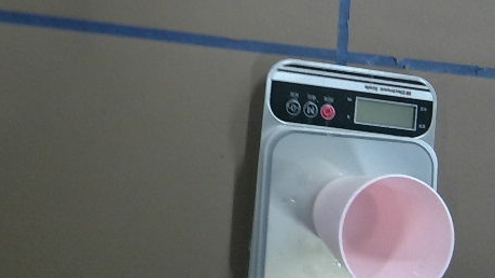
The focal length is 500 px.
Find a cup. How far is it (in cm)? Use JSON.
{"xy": [385, 225], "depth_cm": 35.8}
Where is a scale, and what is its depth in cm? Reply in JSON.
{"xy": [335, 120], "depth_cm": 37.5}
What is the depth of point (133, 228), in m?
0.385
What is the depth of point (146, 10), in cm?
38.7
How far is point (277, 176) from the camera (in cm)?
36.5
